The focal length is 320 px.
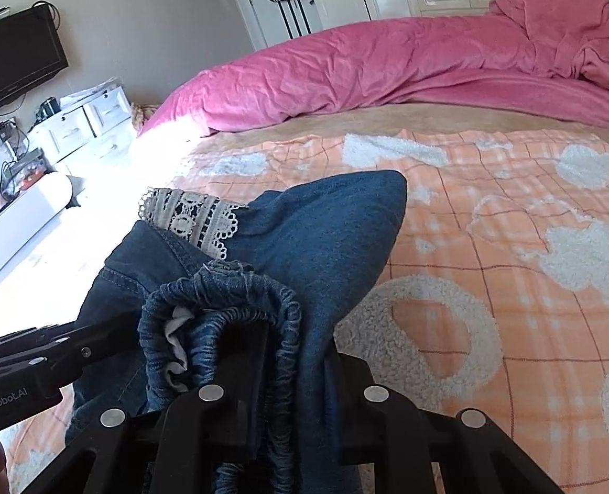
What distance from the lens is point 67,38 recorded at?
1.228 meters

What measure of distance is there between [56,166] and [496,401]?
1676 millimetres

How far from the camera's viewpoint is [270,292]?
0.352 ft

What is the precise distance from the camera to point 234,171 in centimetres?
52.5

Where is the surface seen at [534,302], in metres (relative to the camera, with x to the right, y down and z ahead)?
(0.166, 0.039, 0.186)

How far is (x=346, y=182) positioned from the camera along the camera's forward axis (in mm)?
169

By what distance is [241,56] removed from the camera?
276.4 cm

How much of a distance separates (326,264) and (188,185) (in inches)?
19.11

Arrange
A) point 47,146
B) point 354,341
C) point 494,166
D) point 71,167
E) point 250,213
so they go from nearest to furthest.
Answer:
point 250,213, point 354,341, point 494,166, point 47,146, point 71,167

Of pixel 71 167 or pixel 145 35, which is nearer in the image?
pixel 71 167

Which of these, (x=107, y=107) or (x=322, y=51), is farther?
(x=107, y=107)

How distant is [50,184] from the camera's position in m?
1.089

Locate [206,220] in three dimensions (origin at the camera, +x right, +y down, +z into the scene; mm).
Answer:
(-62, -17, 197)

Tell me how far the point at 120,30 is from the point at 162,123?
1.537 m

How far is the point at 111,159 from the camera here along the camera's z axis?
4.597 feet

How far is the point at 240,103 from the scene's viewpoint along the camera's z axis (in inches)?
28.92

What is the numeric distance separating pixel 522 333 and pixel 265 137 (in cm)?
61.4

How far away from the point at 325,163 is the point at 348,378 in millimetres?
393

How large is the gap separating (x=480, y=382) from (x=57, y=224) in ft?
5.093

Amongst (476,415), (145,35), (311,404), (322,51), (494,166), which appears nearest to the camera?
(476,415)

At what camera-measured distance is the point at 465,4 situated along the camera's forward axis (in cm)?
163.0

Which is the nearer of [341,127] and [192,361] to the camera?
[192,361]

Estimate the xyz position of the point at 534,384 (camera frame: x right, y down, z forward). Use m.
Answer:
(0.139, 0.081, 0.143)
